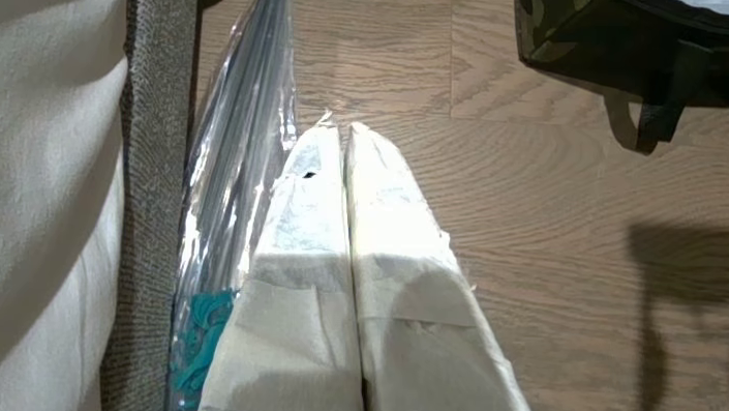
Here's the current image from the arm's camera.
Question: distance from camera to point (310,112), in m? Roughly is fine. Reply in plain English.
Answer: 0.69 m.

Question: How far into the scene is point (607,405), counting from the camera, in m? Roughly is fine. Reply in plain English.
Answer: 0.69 m, roughly.

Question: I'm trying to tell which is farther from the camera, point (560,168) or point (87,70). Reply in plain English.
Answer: Probably point (560,168).

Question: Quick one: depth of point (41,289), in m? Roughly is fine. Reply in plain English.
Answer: Maybe 0.23 m.

